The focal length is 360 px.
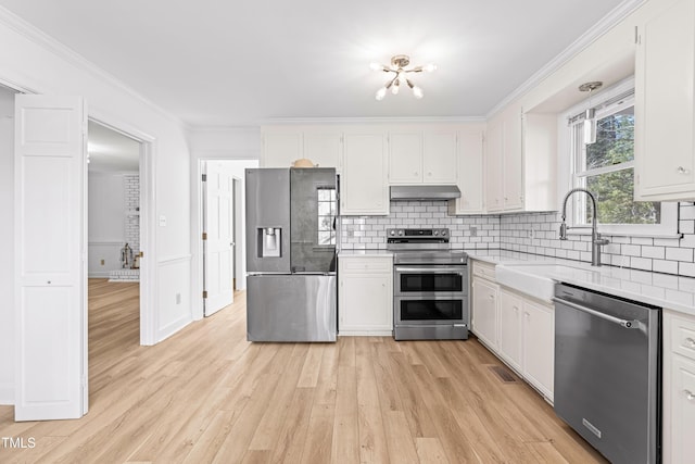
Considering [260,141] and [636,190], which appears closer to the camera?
[636,190]

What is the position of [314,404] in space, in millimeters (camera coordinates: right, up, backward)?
(-231, -1206, -2543)

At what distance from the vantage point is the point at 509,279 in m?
2.79

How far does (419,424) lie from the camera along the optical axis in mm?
2279

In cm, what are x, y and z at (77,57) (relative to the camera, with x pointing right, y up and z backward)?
(-203, 132, -274)

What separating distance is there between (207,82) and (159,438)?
9.07 ft

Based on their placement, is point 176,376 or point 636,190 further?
point 176,376

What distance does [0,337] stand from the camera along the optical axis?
2561 mm

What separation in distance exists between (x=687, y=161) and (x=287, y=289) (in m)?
3.24

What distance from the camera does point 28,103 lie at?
2279 mm

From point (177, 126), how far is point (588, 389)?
4639 mm

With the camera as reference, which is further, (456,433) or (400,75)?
(400,75)

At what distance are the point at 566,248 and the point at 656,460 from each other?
75.6 inches

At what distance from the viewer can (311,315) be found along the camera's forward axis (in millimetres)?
3855

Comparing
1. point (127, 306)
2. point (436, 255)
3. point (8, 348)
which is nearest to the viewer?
point (8, 348)

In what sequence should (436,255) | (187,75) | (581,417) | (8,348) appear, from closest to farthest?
(581,417), (8,348), (187,75), (436,255)

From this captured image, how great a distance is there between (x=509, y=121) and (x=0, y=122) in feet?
13.9

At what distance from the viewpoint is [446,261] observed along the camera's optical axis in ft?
12.8

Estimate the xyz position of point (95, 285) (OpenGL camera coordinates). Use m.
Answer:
(-5.30, -1.12, -7.64)

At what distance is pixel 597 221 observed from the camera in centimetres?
291

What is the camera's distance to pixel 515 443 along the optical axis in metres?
2.07

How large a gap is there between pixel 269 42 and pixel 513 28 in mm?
1628

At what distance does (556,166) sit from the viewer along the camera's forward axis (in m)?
3.34
